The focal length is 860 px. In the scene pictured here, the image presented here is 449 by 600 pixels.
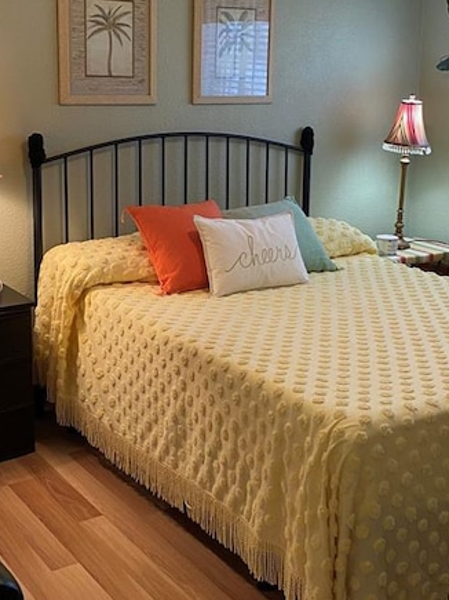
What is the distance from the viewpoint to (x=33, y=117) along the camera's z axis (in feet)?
12.1

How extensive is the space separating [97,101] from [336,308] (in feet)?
4.73

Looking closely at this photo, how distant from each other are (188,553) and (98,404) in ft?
2.60

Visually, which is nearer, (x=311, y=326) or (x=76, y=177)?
(x=311, y=326)

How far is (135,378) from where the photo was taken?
3154 mm

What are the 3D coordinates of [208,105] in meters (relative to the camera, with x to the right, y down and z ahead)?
(-0.08, -0.94, 4.14)

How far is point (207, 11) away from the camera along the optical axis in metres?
4.01

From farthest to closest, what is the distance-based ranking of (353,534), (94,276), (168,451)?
(94,276) > (168,451) > (353,534)

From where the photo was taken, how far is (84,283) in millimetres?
3502

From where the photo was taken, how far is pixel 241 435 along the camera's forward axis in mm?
2594

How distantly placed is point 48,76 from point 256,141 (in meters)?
1.12

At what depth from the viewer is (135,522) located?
3.08m

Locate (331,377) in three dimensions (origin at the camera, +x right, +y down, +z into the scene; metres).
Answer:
(0.31, 0.22, 2.56)

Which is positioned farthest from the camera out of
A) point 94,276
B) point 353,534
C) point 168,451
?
point 94,276

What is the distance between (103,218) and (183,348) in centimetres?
127

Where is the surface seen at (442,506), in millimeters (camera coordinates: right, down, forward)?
(575, 541, 2318)

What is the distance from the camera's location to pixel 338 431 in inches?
88.2

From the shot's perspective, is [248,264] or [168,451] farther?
[248,264]

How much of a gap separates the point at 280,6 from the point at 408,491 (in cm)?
280

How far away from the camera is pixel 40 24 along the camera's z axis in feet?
11.9

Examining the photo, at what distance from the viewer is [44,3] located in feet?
11.9

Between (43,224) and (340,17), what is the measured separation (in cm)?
193

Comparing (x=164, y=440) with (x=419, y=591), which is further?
(x=164, y=440)
